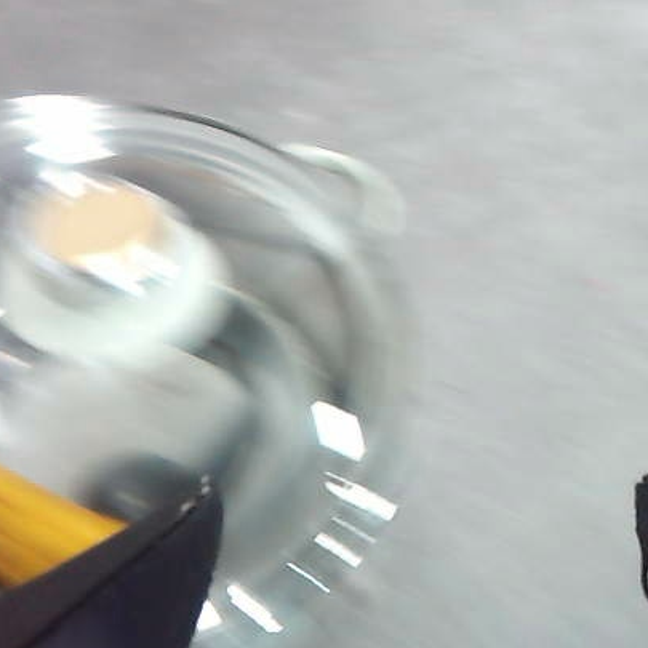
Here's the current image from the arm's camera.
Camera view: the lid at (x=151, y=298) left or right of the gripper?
left
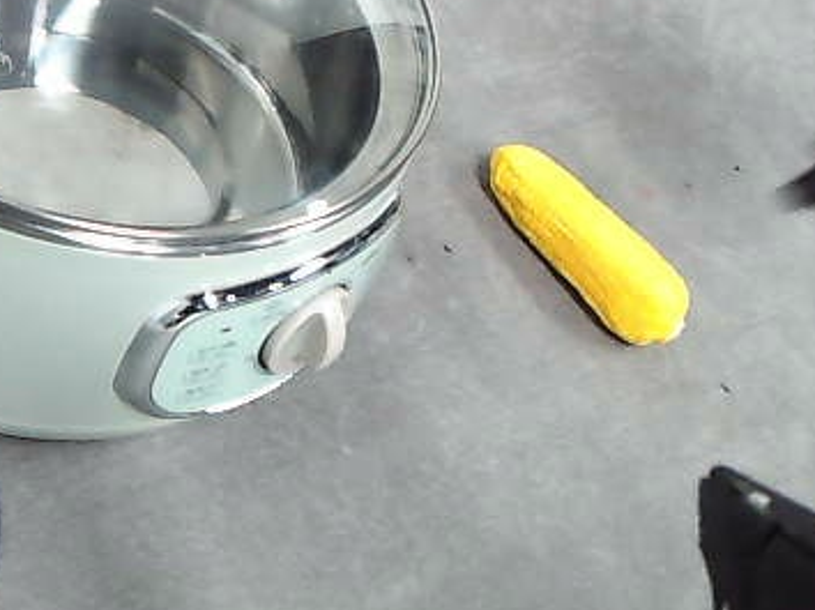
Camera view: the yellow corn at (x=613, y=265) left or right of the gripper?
right
